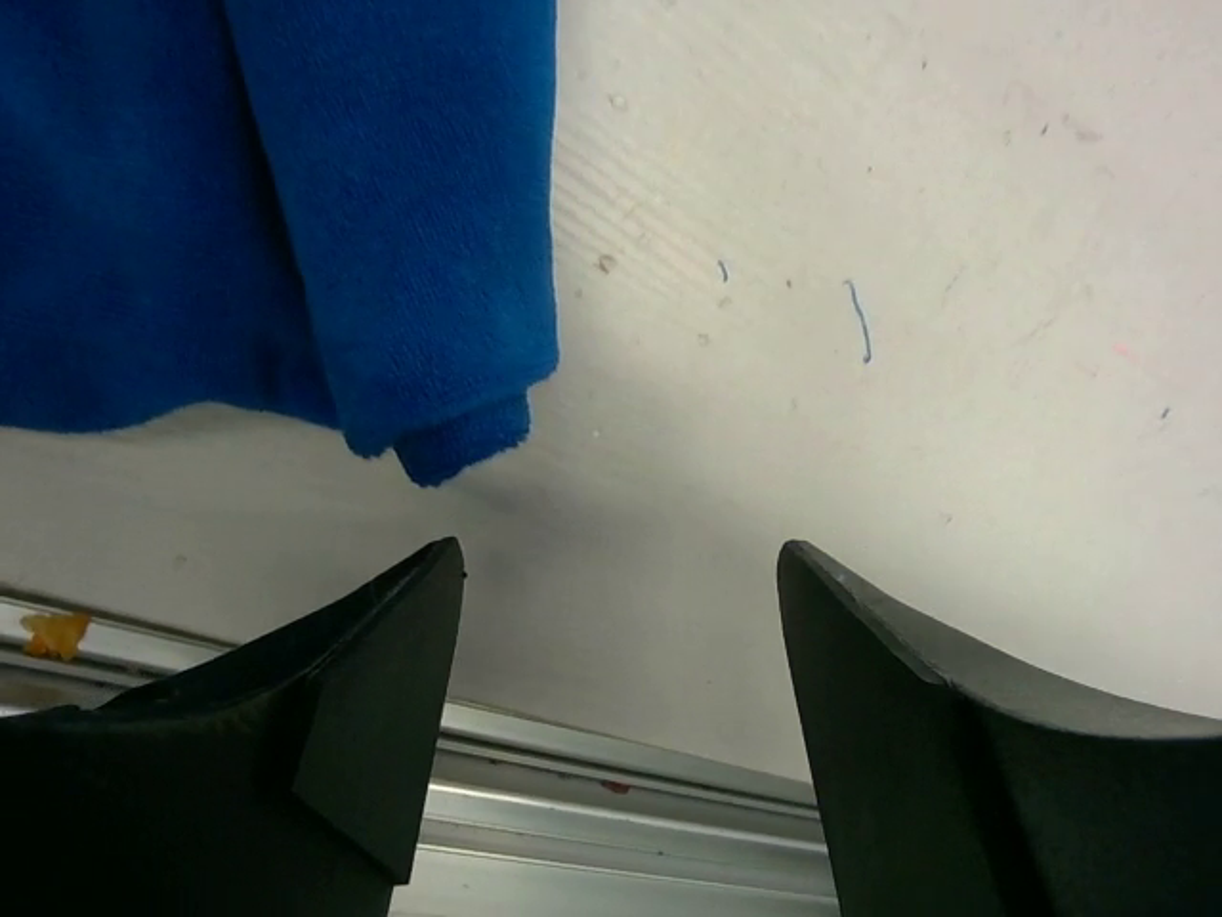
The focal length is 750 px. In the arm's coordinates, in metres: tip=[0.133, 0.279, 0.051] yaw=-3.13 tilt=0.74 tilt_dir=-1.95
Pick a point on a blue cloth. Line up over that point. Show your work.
Blue cloth: at (325, 170)
Going straight down, the gripper lands at: (563, 508)
Error right in the image ≈ -0.049 m
Error up in the image ≈ 0.069 m
Image right, in the arm's axes = (cos(yaw), sin(yaw)) = (cos(-3.13), sin(-3.13)) = (-1.000, -0.012)
Image up, in the arm's axes = (-sin(yaw), cos(yaw)) = (0.012, -1.000)
Move = error right × image right + error up × image up = -0.049 × (-1.000, -0.012) + 0.069 × (0.012, -1.000) = (0.050, -0.068) m
Goal = tip + move = (0.133, 0.279) + (0.050, -0.068) = (0.183, 0.211) m
Length of the move = √(0.050² + (-0.068)²) = 0.084 m
Lined up already (within 0.02 m)? 0.084 ≥ 0.02, so no
